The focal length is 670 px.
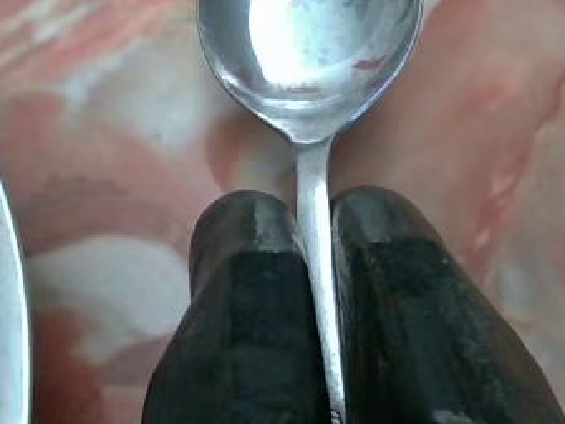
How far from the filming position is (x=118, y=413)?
9.7cm

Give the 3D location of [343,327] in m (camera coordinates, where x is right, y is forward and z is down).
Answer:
(0.007, 0.078, 0.013)

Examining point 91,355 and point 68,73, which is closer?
point 91,355

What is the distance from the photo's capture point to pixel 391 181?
119 mm

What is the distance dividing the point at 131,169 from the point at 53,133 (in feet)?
0.066

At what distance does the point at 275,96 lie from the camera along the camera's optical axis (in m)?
0.111

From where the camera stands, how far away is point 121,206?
0.119 metres

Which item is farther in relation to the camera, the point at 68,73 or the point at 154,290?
the point at 68,73

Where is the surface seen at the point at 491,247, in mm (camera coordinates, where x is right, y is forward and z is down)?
(35, 114, 6)

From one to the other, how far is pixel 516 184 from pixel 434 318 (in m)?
0.065

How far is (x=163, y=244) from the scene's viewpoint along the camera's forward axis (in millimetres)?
114

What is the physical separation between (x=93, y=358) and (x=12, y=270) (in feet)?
0.099

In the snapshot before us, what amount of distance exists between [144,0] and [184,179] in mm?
52

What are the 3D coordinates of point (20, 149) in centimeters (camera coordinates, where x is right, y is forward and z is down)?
(-5.2, 12.8, -1.2)

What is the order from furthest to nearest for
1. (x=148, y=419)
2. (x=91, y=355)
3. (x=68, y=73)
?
1. (x=68, y=73)
2. (x=91, y=355)
3. (x=148, y=419)

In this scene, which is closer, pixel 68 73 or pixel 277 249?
pixel 277 249

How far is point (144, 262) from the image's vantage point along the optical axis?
11.2 cm

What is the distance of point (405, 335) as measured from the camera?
0.208 feet

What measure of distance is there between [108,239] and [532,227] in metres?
0.073

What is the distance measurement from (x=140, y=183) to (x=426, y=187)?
0.171 feet

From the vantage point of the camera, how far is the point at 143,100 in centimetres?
13.3

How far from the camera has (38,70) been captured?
139 millimetres

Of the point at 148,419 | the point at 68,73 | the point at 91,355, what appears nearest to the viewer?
the point at 148,419
